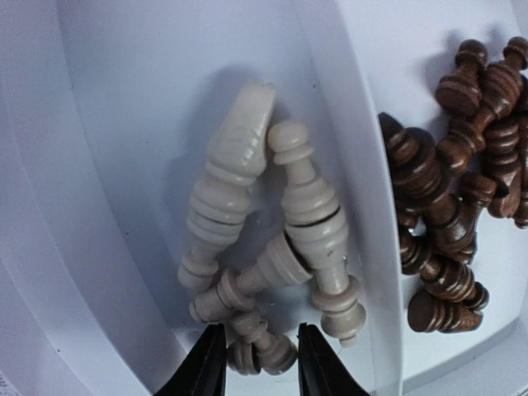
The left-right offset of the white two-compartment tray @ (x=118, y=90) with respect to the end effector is 46 millimetres to the left.
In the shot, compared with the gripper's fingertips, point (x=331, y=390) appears lower.
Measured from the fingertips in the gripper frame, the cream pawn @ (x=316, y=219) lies 14 millimetres to the right, 49 millimetres up and 2 millimetres forward.
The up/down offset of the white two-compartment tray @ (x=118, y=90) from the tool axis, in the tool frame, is 83 millimetres up.
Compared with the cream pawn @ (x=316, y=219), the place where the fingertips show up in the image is lower.
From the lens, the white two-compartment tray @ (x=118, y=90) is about 78 millimetres away.
